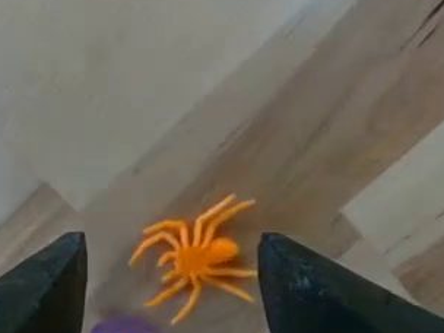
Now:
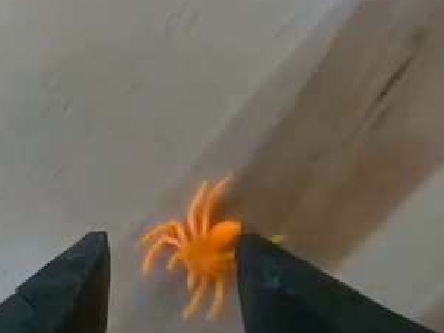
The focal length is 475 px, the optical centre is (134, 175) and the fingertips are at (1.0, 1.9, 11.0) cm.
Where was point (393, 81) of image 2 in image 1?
out of view
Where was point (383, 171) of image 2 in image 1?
[421, 92]
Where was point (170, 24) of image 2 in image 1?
out of view
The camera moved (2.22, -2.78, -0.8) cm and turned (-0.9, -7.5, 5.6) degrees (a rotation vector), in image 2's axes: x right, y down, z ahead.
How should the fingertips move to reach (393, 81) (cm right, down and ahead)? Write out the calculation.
Same point in image 1: out of view, so can't triangulate
Depth ≈ 10.4 cm
Right of the camera = (x − centre x) × depth ÷ focal length = (393 − 134) × 10.4 ÷ 475 = 5.7 cm
Down from the camera = (y − centre y) × depth ÷ focal length = (81 − 175) × 10.4 ÷ 475 = -2.1 cm
Offset = (right, down, depth) − fingertips = (5.7, -2.1, 10.4) − (1.0, 1.9, 11.0) = (4.7, -4.0, -0.6) cm
Between the fingers? no
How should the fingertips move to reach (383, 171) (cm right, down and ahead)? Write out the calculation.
Same point in image 1: (421, 92)
Lens distortion: small
Without the rotation = (421, 92) rotated by (0.9, 7.5, -5.6) degrees = (504, 42)
Disparity in y = 42 − 171 = -129 px
Pixels from centre = 42 − 175 = -133 px
Depth = (focal length × move down − pixels from centre × move ahead) ÷ disparity = (475 × (-2.78) − (-133) × (-0.8)) ÷ (-129) = (-1320.5 − 106.4) ÷ (-129) = -1426.9 ÷ (-129) = 11.1 cm
Right of the camera = (x − centre x) × depth ÷ focal length = (383 − 134) × 11.1 ÷ 475 = 5.8 cm
Down from the camera = (y − centre y) × depth ÷ focal length = (171 − 175) × 11.1 ÷ 475 = -0.1 cm
Offset = (right, down, depth) − fingertips = (5.8, -0.1, 11.1) − (1.0, 1.9, 11.0) = (4.8, -2.0, 0.1) cm
Between the fingers? maybe
